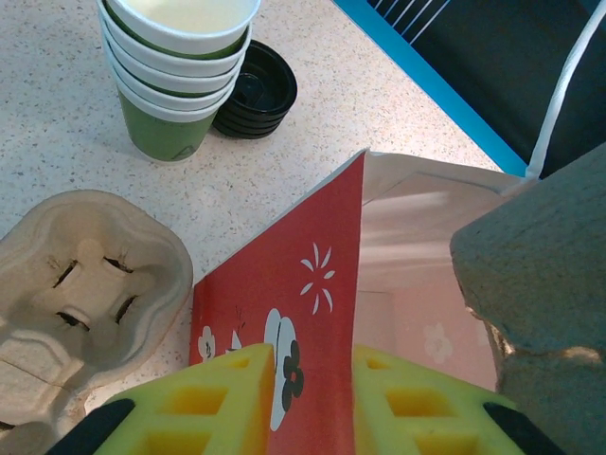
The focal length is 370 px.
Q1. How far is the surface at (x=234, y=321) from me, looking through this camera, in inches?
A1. 7.4 inches

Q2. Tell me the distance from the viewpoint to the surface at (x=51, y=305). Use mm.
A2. 235 millimetres

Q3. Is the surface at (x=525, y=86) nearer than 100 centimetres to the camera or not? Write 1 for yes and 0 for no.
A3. 1

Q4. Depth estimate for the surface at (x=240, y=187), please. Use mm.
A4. 369 millimetres

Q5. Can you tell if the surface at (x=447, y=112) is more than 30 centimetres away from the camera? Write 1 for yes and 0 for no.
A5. 1

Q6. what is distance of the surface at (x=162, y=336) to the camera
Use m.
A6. 0.224 metres

